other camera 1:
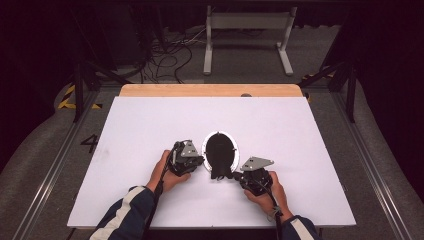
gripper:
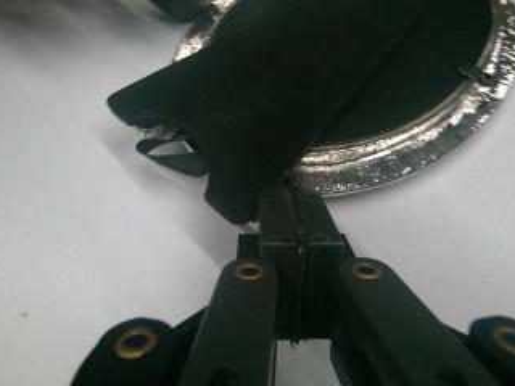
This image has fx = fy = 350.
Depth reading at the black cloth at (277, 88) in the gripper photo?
0.121 m

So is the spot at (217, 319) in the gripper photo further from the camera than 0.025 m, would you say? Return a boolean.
true

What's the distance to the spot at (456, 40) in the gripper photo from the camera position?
0.150 m

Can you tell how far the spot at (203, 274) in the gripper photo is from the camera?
0.105 m

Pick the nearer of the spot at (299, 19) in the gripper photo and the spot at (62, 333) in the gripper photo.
the spot at (62, 333) in the gripper photo

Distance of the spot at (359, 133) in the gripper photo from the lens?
0.114 m

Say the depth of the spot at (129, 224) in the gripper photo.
0.115 m

